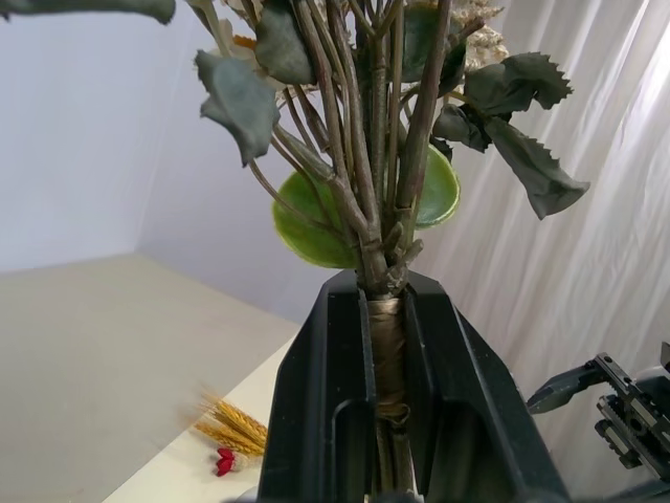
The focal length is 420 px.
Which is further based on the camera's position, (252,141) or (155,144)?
(155,144)

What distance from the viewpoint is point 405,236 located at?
0.273ft

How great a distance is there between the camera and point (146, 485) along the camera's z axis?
13.57 inches

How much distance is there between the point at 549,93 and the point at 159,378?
1.658 ft

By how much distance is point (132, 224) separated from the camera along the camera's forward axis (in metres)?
0.830

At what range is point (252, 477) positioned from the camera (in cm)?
38.9

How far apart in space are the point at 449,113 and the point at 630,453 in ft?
0.892

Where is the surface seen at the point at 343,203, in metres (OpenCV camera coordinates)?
(0.002, -0.010, 0.081)

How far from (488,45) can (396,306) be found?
71mm

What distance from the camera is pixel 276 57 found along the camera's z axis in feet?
0.259

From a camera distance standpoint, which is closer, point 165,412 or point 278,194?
point 278,194

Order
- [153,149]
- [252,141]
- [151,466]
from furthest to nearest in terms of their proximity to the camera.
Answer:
1. [153,149]
2. [151,466]
3. [252,141]

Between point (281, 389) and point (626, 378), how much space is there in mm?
287

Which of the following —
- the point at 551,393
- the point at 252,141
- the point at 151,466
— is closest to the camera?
the point at 252,141

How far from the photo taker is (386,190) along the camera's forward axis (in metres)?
0.085

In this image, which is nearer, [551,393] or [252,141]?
[252,141]

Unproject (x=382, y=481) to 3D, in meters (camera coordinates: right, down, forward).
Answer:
(0.009, 0.046, 0.082)

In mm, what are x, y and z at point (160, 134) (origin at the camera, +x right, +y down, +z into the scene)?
(-350, -239, 819)

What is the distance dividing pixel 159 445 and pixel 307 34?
1.371 feet

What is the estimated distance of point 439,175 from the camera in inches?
4.18

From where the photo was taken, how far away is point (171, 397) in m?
0.461

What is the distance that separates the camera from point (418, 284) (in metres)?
0.082
